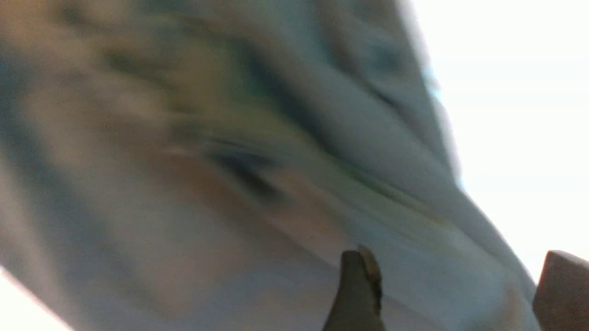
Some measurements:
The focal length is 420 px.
[request] Compute the depth of point 177,95 in camera coordinates.
a. 0.05 metres
b. 0.38 metres
c. 0.20 metres
d. 0.10 metres
[reply] c
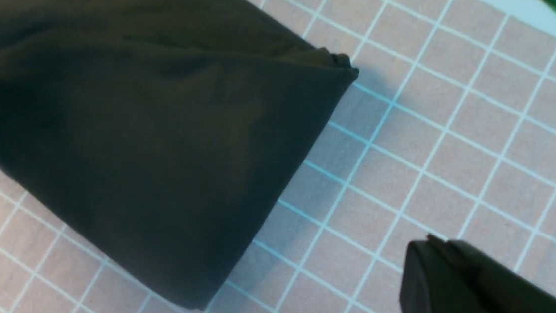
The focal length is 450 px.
[request] Compute the depth of point 310,170 in camera coordinates.
a. 0.18 metres
b. 0.38 metres
c. 0.79 metres
[reply] b
